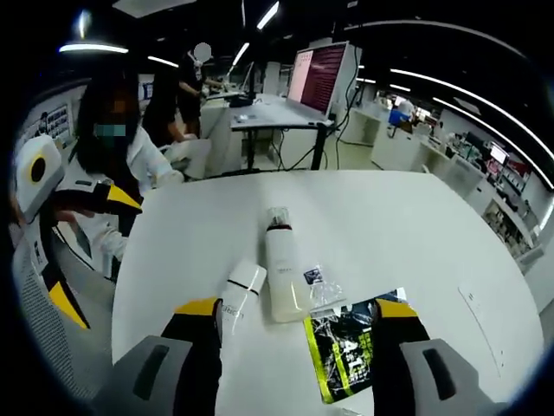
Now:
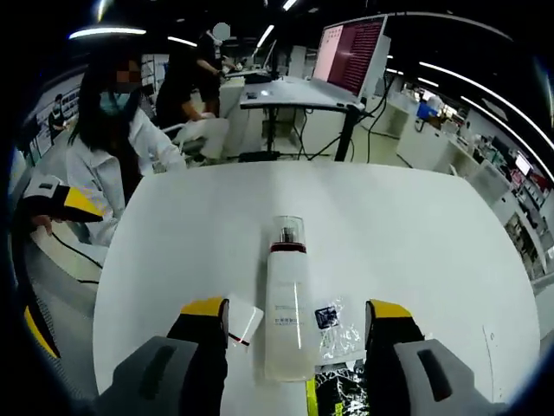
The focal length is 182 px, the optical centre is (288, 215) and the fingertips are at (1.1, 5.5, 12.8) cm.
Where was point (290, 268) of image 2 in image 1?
[283, 242]
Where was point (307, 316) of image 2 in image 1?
[298, 276]
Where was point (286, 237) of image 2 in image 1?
[276, 223]
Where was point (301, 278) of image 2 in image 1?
[292, 250]
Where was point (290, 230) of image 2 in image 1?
[279, 217]
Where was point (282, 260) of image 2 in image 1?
[276, 236]
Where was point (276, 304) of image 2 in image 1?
[275, 268]
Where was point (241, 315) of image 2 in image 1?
[246, 270]
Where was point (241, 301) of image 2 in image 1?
[246, 261]
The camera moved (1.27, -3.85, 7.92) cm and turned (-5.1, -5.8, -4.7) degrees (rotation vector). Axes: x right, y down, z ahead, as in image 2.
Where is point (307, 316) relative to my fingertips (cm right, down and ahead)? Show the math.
In image 1: (298, 276)
Lens distortion: too large to triangulate
Estimated depth ≈ 13.5 cm
Right of the camera ≈ 1.6 cm
Down from the camera ≈ 8.5 cm
From the fingertips = (right, down, depth) - fingertips = (1.6, 8.5, 13.5) - (1.1, 5.5, 12.8) = (0.5, 3.0, 0.7) cm
Is that point where the fingertips would close? no
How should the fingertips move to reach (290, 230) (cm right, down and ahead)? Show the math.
In image 1: (279, 217)
Lens distortion: small
Corrected for the turn = (279, 217) rotated by (5.1, 5.8, 4.7) degrees = (298, 201)
Shift in y = 201 - 230 = -29 px
Pixels from centre = 201 - 215 = -14 px
Depth = (focal length · move down - pixels from centre · move ahead) / shift = (182 · (-3.85) - (-14) · 7.92) / (-29) = (-700.7 - (-110.88)) / (-29) = -589.82 / (-29) = 20.3 cm
Right of the camera = (x - centre x) · depth / focal length = (290 - 288) · 20.3 / 182 = 0.2 cm
Down from the camera = (y - centre y) · depth / focal length = (230 - 215) · 20.3 / 182 = 1.7 cm
From the fingertips = (right, down, depth) - fingertips = (0.2, 1.7, 20.3) - (1.1, 5.5, 12.8) = (-0.9, -3.8, 7.5) cm
Is that point where the fingertips would close? no
